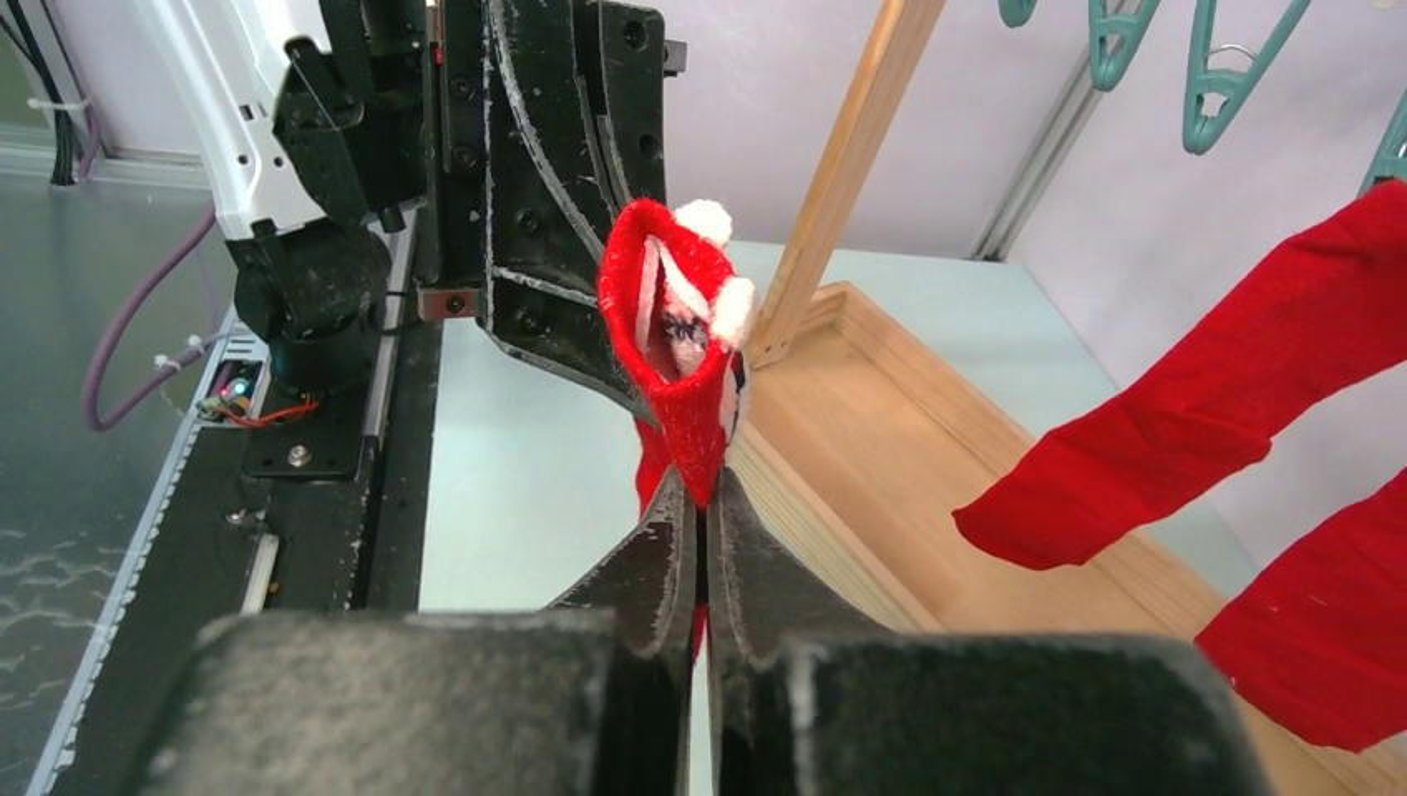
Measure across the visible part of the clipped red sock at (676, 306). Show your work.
Real size ≈ 4.8 cm
Edges: (676, 211), (676, 466)
Size in the image = 466 - 211 = 255 px
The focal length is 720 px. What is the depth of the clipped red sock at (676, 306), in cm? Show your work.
Depth = focal length × real size / size in the image = 720 × 4.8 / 255 = 13.6 cm
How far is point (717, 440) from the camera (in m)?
0.123
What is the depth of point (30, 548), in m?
0.416
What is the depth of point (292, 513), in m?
0.470
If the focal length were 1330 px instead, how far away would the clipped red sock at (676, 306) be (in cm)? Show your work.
Depth = focal length × real size / size in the image = 1330 × 4.8 / 255 = 25.0 cm
